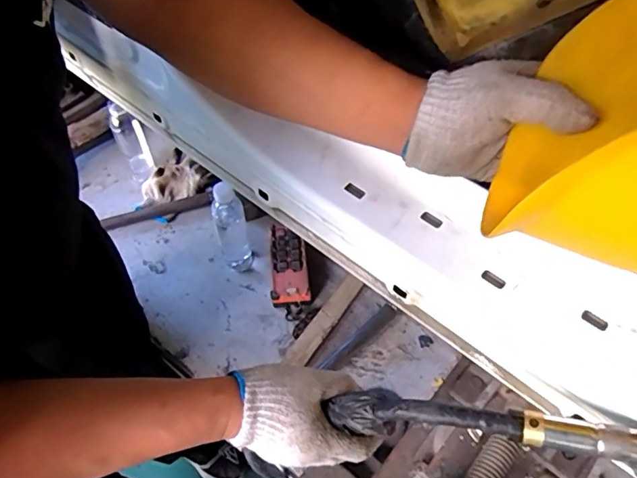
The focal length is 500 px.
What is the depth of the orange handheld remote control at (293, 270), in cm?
94.6
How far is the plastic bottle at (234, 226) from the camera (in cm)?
89.9
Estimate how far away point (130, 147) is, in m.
1.003
